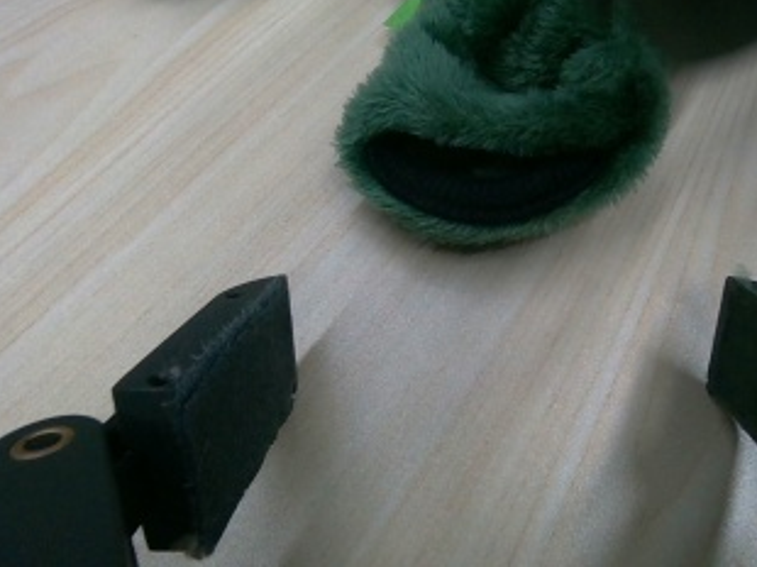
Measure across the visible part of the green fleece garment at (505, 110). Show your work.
True span: about 5.5 cm
Edge pixels: (398, 35), (622, 192)
Span in pixels = sqrt((622 - 398)^2 + (192 - 35)^2) = 274 px
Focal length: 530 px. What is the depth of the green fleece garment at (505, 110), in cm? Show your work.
Distance = focal length * true span / span in pixels = 530 * 5.5 / 274 = 10.6 cm
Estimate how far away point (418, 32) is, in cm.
10.8
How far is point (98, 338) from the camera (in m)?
0.107
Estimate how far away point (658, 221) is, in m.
0.121
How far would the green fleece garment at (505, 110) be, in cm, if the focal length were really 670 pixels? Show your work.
Distance = focal length * true span / span in pixels = 670 * 5.5 / 274 = 13.4 cm
